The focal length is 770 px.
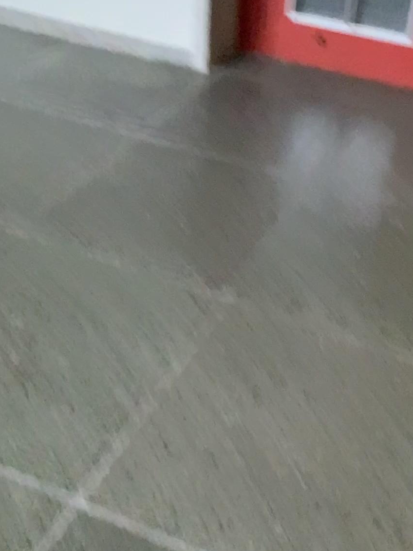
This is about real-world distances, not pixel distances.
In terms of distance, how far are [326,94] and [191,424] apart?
5.87 feet

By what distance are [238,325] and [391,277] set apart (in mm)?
476

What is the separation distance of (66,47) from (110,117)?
690 mm

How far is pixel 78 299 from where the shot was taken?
6.67 ft

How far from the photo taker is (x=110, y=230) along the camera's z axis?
228cm

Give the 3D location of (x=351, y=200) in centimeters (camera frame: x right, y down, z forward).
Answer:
(46, -24, 244)

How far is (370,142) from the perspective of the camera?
2.77 m

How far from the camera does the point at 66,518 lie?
152 cm

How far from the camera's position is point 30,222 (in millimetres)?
2302

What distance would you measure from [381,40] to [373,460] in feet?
6.67

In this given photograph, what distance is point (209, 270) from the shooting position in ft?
7.02

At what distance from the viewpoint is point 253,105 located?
2.97m

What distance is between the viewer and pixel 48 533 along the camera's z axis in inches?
59.0

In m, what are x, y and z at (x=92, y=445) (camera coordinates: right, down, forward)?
(-0.23, 0.35, 1.66)

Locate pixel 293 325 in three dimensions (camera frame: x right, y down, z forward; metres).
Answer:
(0.22, 0.13, 1.97)

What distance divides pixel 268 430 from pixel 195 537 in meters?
0.30

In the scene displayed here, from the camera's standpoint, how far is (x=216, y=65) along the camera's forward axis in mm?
3253
